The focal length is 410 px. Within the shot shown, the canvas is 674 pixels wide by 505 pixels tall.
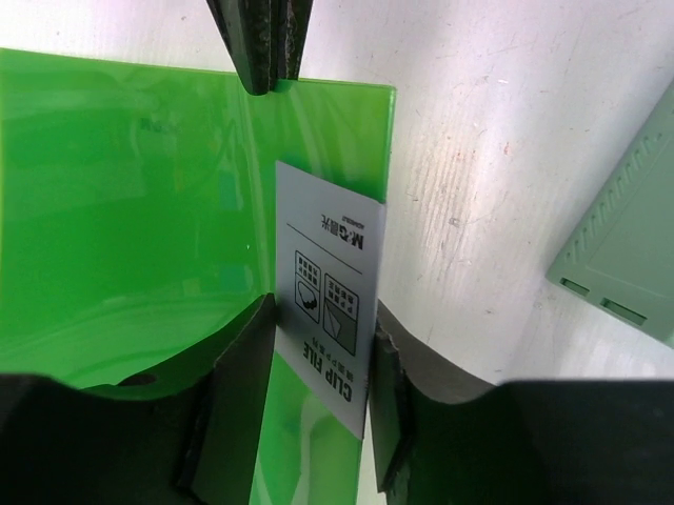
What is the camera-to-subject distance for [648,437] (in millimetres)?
31

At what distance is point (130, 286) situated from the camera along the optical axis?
0.216m

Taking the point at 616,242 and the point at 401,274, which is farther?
the point at 401,274

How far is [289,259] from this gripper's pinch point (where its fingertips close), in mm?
27

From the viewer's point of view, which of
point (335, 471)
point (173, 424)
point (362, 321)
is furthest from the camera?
point (335, 471)

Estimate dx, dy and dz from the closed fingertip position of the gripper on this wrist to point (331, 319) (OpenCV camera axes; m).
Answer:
(0.005, 0.001, -0.033)

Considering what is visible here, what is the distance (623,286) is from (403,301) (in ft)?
0.308

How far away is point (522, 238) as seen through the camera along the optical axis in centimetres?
19.4

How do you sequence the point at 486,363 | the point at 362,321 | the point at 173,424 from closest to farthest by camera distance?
the point at 173,424 → the point at 362,321 → the point at 486,363

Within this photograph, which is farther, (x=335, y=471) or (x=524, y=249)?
(x=524, y=249)

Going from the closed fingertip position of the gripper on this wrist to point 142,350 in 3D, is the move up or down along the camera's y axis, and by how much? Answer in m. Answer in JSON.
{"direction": "down", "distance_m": 0.033}

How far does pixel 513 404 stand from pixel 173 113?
0.677ft

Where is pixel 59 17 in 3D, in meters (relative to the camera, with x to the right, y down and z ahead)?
(-0.139, -0.121, 0.204)

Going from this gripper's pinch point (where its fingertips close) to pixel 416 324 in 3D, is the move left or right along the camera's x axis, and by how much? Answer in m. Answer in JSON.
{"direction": "right", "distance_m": 0.046}

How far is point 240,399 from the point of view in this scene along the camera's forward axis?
0.093m

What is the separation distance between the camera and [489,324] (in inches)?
7.98

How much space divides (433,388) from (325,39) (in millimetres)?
176

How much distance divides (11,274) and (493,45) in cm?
26.9

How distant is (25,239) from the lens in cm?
21.6

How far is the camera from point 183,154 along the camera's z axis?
19.9cm

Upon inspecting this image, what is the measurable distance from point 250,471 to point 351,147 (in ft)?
0.280

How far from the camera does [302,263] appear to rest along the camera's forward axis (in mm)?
124

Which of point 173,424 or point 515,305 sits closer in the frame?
point 173,424

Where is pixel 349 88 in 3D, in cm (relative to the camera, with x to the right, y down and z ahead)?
(0.3, -4.1, 9.9)

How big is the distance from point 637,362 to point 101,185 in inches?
11.00

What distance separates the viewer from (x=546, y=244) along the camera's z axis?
193mm

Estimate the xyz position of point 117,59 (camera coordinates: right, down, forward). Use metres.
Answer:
(-0.110, -0.100, 0.204)
